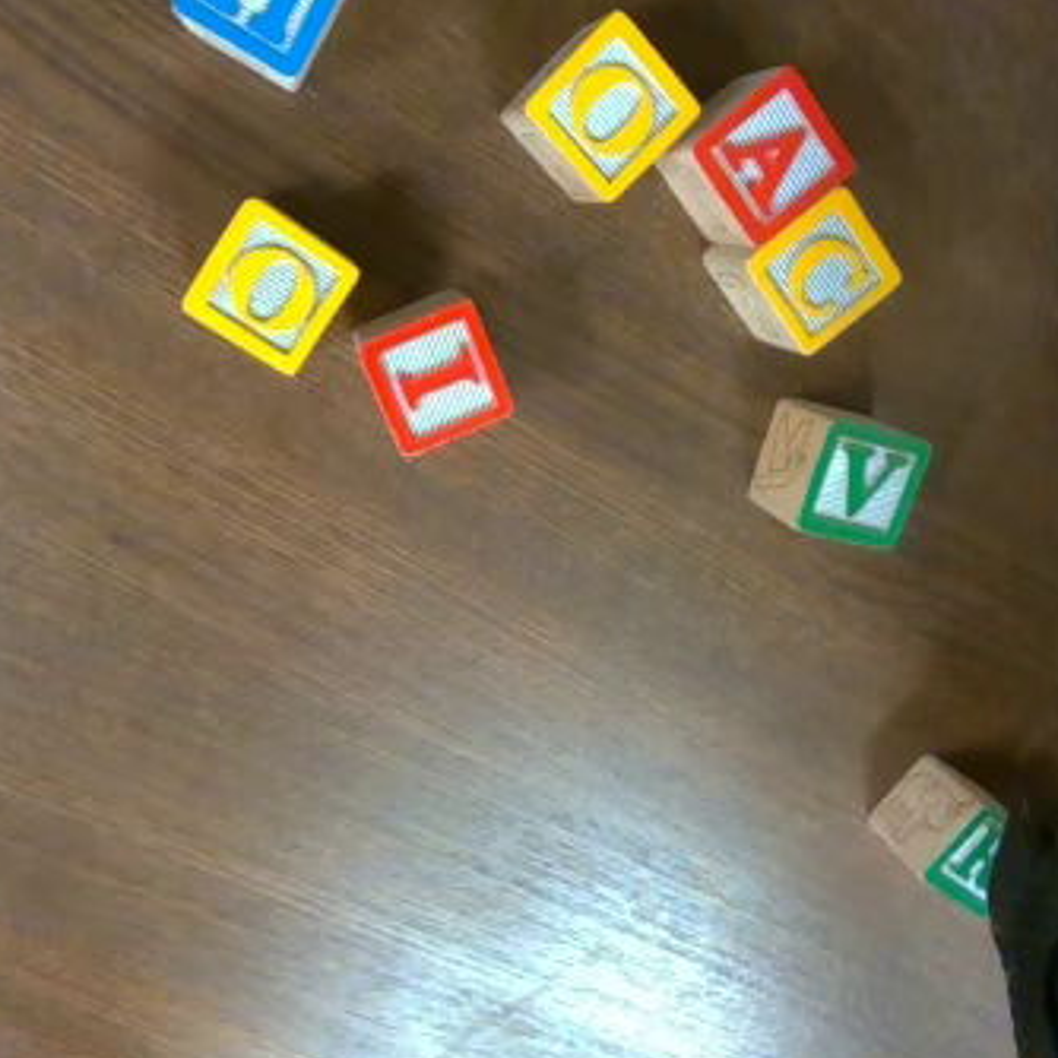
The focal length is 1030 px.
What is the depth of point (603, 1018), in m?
0.34
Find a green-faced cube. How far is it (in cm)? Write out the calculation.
Location: (841, 473)
Opposite edges: (761, 451), (915, 502)
Size in the image = sqrt((915 - 761)**2 + (502 - 451)**2) = 162 px
True size ~ 4.1 cm
Depth = focal length * true size / size in the image = 1030 * 4.1 / 162 = 26.1 cm
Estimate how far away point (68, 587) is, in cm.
28.2
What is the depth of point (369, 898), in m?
0.32
